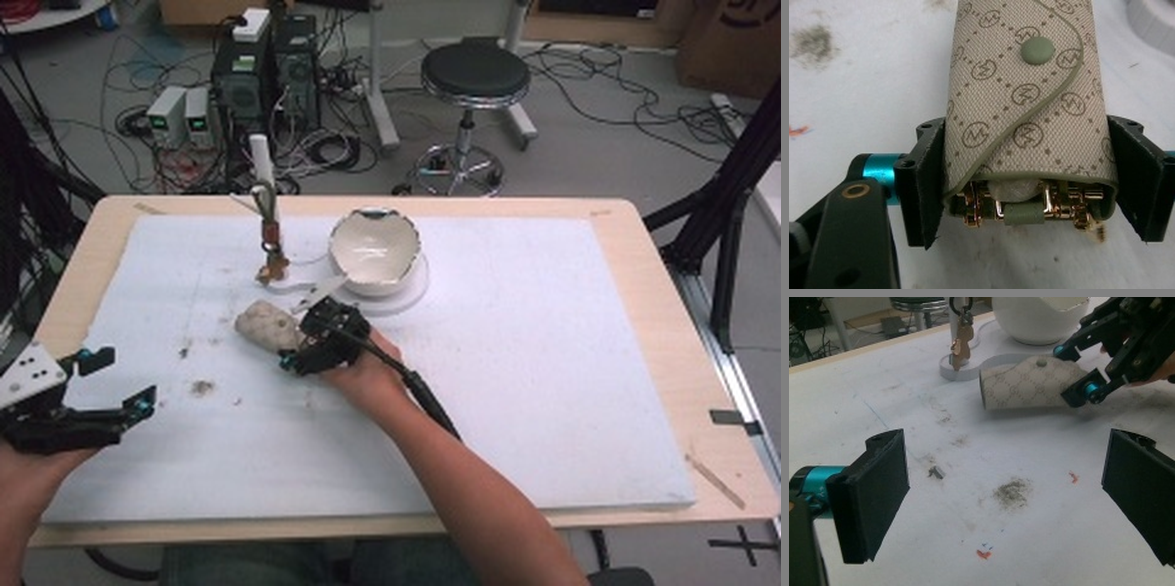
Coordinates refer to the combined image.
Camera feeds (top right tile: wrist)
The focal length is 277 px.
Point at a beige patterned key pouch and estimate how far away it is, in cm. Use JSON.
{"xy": [1024, 95], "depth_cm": 8.6}
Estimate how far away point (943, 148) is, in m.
0.09
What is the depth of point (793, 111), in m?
0.13
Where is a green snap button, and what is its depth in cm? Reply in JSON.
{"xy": [1036, 50], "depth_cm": 8.9}
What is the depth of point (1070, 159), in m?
0.08
